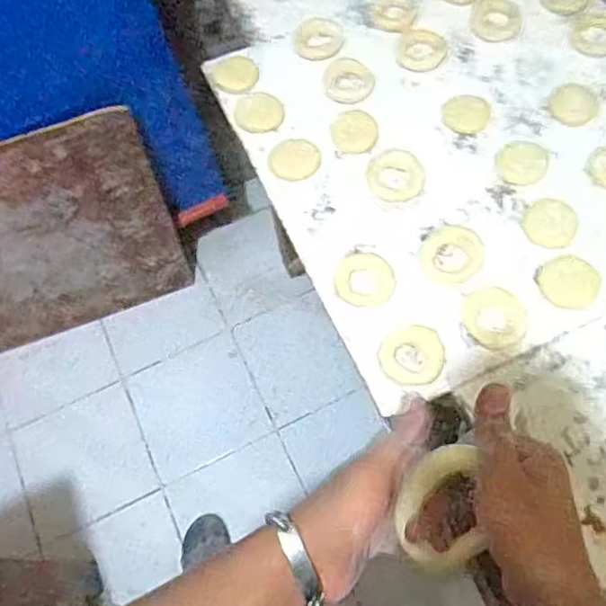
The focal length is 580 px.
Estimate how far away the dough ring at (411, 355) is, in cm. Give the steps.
Edges: (377, 355), (445, 355)
Physical size: about 7.5 cm
Apparent size = 445 - 377 = 68 px
Distance = focal length * physical size / apparent size = 580 * 7.5 / 68 = 64.0 cm
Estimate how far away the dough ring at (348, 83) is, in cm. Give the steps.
Edges: (323, 81), (374, 81)
Physical size: about 7.1 cm
Apparent size = 374 - 323 = 51 px
Distance = focal length * physical size / apparent size = 580 * 7.1 / 51 = 80.7 cm
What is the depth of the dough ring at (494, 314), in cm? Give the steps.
Edges: (461, 319), (527, 319)
Physical size: about 7.4 cm
Apparent size = 527 - 461 = 66 px
Distance = focal length * physical size / apparent size = 580 * 7.4 / 66 = 65.0 cm
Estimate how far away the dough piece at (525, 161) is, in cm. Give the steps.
Edges: (495, 163), (548, 163)
Physical size: about 6.8 cm
Apparent size = 548 - 495 = 53 px
Distance = focal length * physical size / apparent size = 580 * 6.8 / 53 = 74.4 cm
